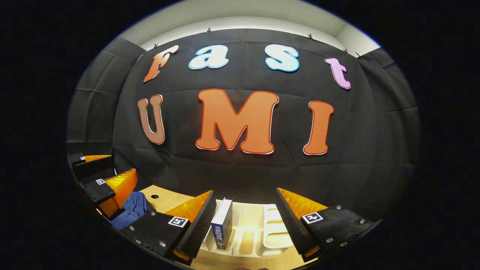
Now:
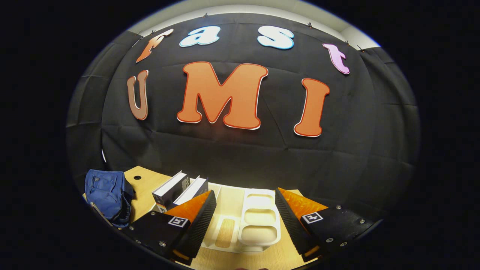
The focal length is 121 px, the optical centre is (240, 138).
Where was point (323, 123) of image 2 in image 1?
[328, 141]
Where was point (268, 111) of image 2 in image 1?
[280, 135]
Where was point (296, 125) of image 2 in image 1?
[305, 146]
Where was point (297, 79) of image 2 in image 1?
[304, 103]
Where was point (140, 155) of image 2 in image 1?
[156, 175]
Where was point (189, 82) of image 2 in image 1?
[205, 111]
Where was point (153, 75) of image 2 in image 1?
[167, 100]
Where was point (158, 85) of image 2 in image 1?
[173, 111]
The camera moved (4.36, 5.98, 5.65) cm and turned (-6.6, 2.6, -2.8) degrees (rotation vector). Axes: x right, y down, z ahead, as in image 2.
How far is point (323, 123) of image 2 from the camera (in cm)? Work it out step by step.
Match in image 1: (328, 141)
Lens distortion: too large to triangulate
Estimated depth: about 47.5 cm
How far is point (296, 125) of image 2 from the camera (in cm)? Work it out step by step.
Match in image 1: (305, 146)
Lens distortion: too large to triangulate
Estimated depth: about 47.4 cm
